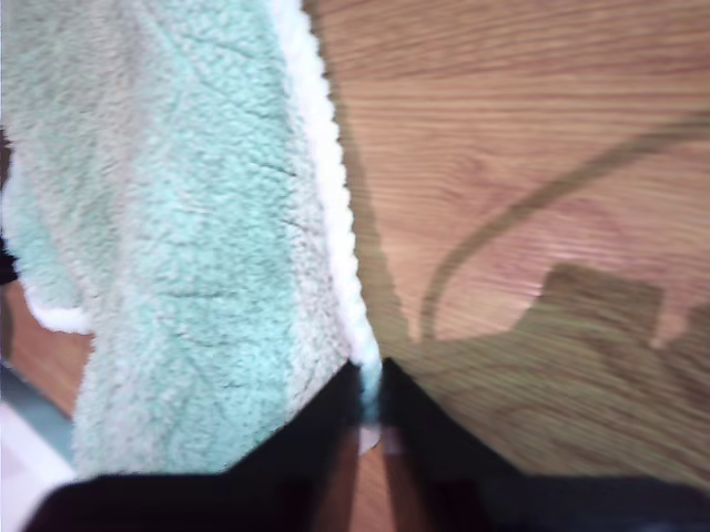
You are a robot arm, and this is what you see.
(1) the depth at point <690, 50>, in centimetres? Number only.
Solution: 9
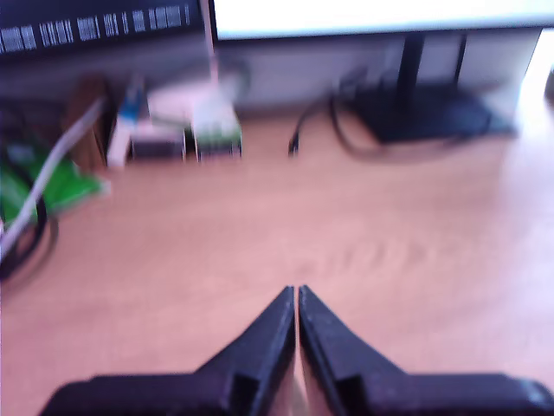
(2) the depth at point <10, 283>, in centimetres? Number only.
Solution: 28
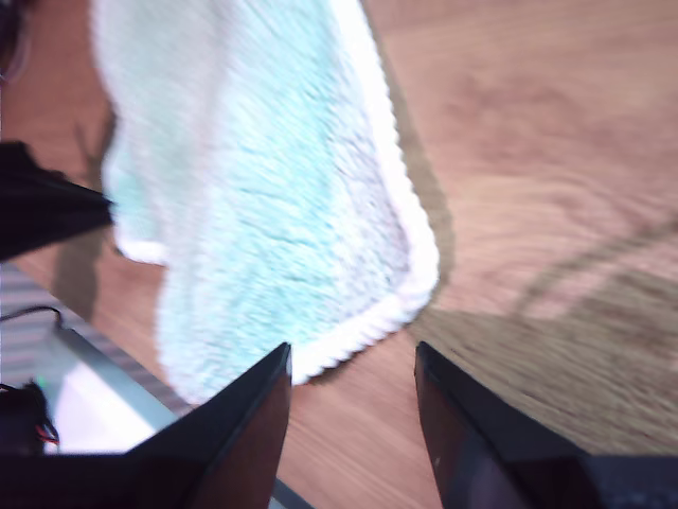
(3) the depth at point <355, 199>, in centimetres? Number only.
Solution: 16
